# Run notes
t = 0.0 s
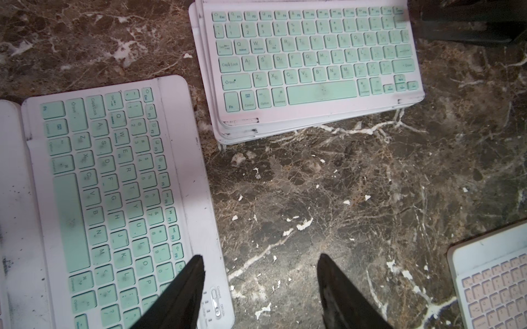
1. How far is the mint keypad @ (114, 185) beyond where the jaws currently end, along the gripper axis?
85 millimetres
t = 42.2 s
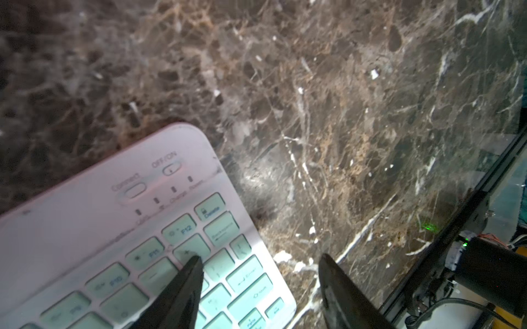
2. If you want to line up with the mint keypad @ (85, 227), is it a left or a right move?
Left
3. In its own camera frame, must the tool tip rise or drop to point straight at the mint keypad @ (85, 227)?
Up
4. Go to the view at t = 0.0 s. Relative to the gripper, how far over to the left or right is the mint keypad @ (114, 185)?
Left: 139 millimetres
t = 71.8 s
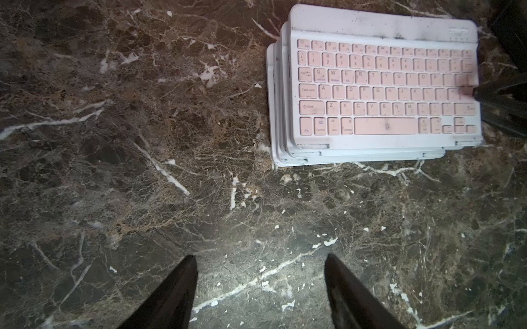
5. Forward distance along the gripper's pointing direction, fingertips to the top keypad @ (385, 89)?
182 millimetres
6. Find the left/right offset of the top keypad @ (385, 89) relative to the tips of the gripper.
Right: 158 millimetres
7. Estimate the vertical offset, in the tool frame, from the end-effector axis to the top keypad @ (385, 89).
Up: 58 millimetres
